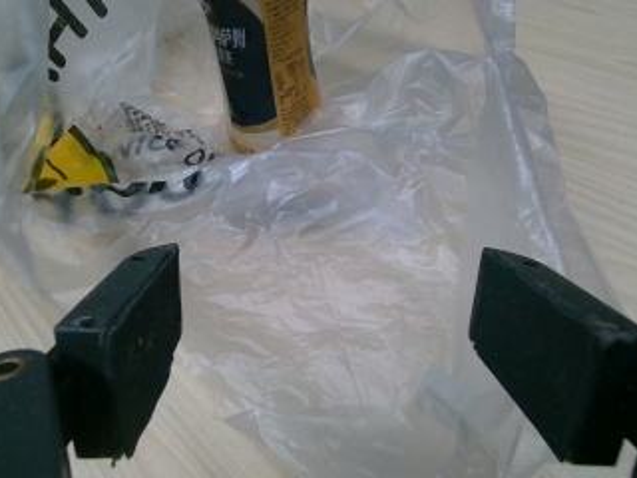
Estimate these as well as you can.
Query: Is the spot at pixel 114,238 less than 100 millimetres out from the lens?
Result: no
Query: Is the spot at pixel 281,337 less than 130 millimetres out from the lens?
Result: no
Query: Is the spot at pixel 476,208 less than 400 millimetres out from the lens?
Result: yes
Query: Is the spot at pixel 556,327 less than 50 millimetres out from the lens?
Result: no
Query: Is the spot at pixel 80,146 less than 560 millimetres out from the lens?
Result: yes
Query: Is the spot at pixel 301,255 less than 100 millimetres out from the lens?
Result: no
